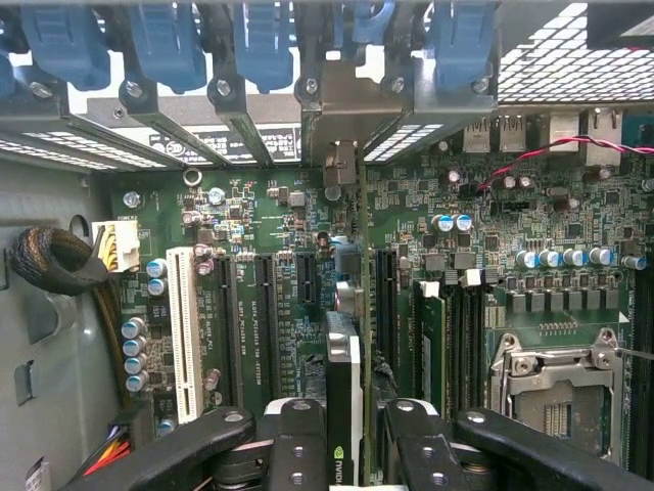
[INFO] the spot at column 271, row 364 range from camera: 20.8cm
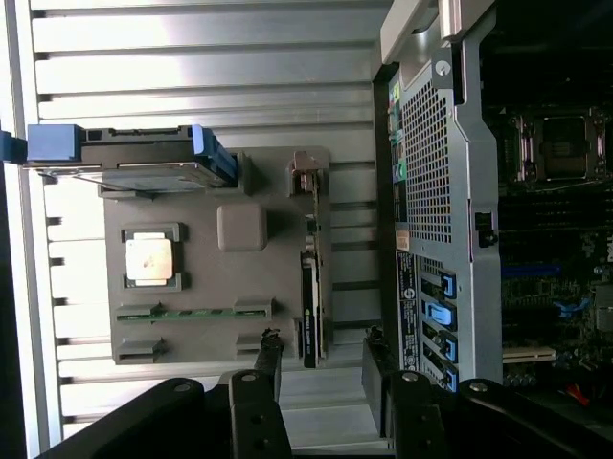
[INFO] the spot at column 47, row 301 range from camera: 36.7cm
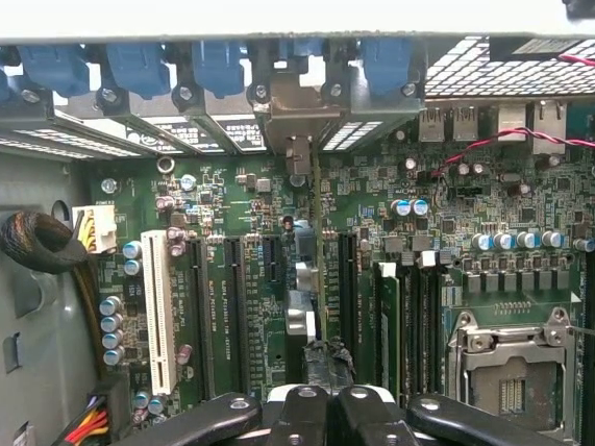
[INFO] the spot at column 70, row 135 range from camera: 14.0cm
